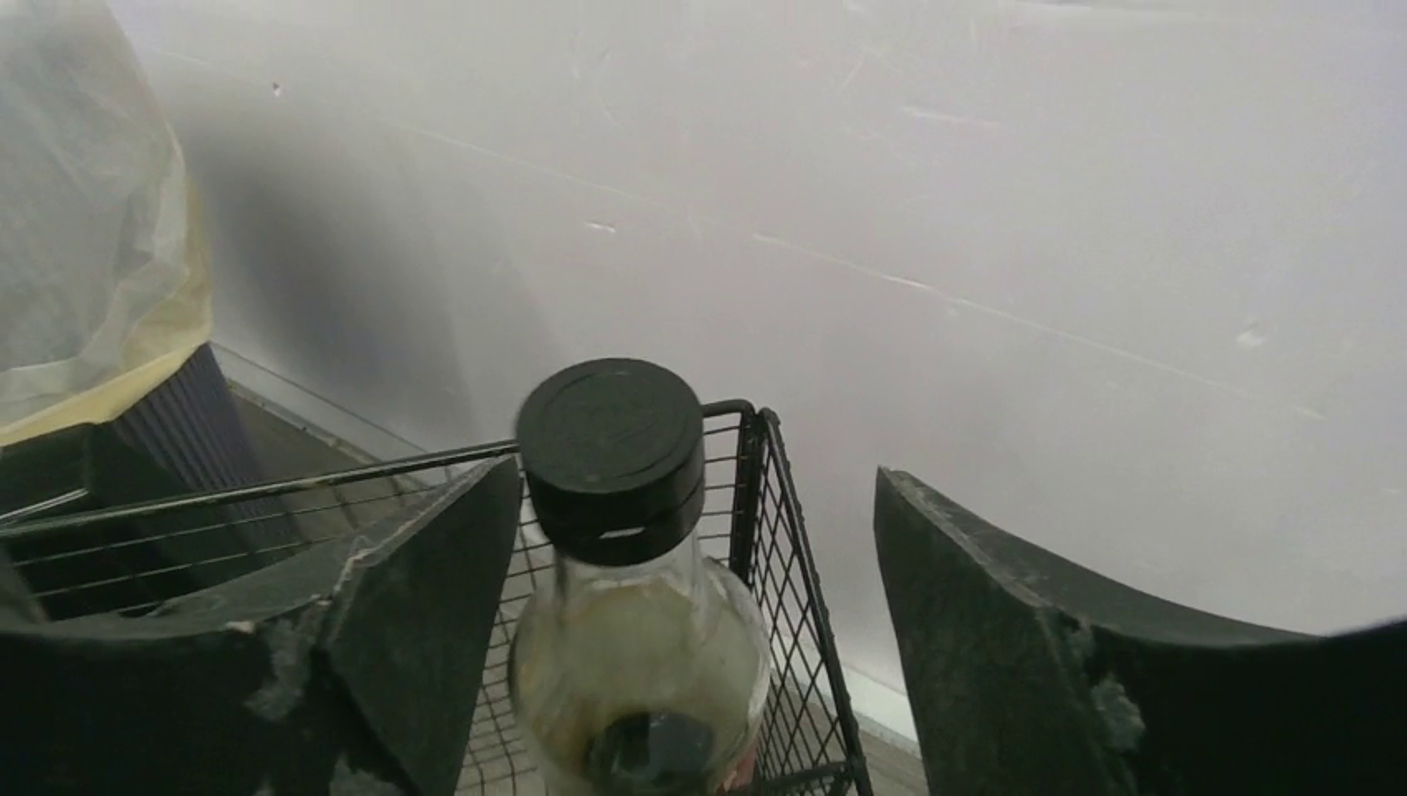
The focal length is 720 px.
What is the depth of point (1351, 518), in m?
0.218
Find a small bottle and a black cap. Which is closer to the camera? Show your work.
Small bottle: pixel (642, 662), depth ≈ 15.5 cm
Black cap: pixel (613, 415), depth ≈ 11.8 cm
Comparison: 11.8 < 15.5
Closer to the camera: black cap
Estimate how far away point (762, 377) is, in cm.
30.7
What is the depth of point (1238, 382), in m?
0.211
